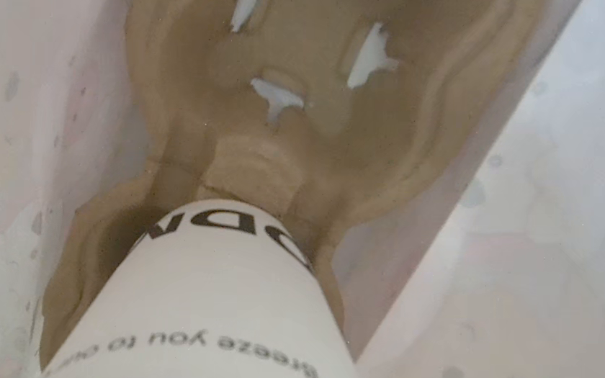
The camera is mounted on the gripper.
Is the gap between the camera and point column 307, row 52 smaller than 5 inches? No.
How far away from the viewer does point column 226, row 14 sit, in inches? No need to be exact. 6
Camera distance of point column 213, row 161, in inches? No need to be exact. 6
